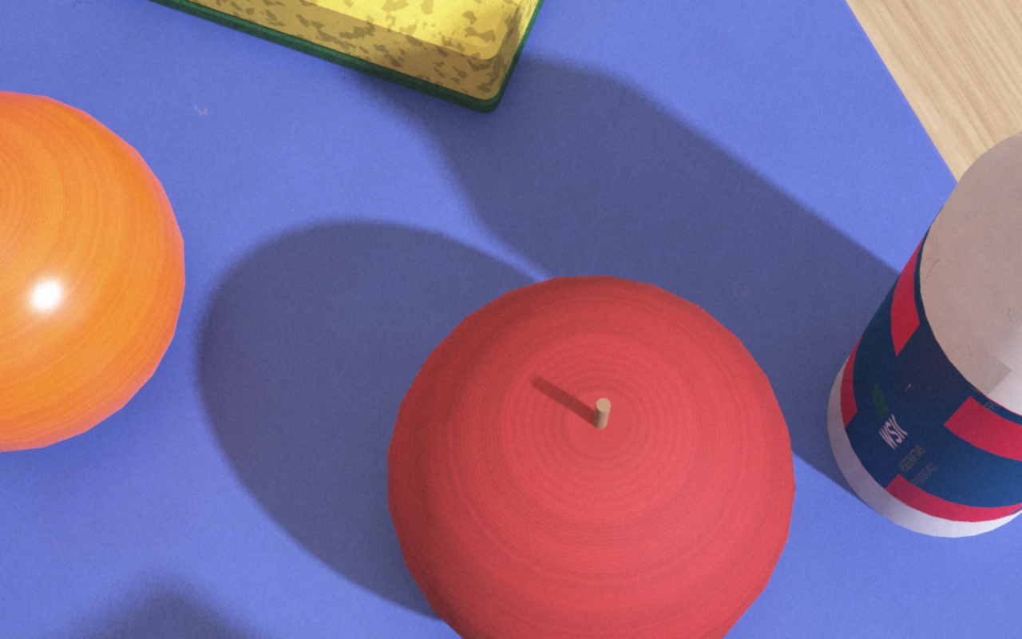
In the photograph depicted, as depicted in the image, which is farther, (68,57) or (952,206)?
(68,57)

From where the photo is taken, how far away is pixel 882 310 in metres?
0.299

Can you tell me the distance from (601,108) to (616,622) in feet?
0.498

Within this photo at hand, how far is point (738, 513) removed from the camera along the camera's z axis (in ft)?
0.891

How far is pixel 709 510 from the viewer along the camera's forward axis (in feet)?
0.879

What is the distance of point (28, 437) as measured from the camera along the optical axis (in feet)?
1.008

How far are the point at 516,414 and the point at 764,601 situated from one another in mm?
94

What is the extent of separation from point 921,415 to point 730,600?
0.051 metres

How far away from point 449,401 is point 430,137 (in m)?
0.112

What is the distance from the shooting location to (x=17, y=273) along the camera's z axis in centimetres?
28.7

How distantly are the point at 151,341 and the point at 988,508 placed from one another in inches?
7.01

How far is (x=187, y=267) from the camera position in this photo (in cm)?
36.0

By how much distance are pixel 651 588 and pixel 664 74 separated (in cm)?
15.8

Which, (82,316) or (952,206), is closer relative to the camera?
(952,206)

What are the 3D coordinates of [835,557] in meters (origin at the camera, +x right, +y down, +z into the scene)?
(0.073, 0.053, 0.335)

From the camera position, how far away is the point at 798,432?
0.345 metres

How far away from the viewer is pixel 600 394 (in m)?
0.269

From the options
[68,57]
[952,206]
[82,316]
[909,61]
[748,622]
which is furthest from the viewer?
[909,61]

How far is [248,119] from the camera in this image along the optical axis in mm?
374

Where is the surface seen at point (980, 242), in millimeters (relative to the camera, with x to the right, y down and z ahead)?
(77, -13, 246)

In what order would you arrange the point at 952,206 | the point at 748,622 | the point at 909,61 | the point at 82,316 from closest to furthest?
the point at 952,206 < the point at 82,316 < the point at 748,622 < the point at 909,61

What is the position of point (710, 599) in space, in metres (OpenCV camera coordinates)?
(0.036, 0.051, 0.273)

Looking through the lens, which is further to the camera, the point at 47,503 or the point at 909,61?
the point at 909,61
